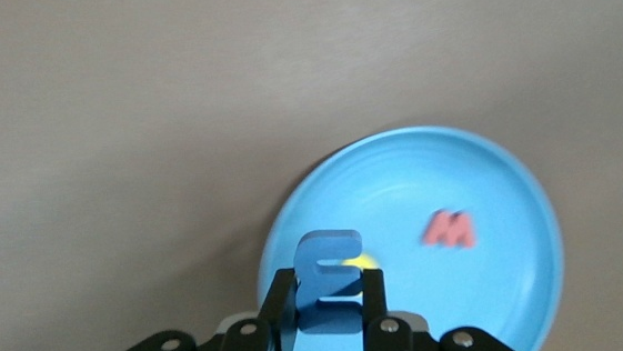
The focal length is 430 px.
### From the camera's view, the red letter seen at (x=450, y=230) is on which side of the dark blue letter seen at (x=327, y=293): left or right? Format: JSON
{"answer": "right"}

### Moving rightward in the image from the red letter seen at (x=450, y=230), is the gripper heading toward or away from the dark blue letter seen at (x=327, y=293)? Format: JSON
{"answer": "away from"}

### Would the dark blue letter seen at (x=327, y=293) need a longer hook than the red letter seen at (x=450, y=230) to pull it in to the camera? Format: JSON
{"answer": "no"}

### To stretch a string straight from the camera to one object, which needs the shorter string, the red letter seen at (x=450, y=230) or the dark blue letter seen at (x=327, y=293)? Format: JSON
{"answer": "the dark blue letter"}

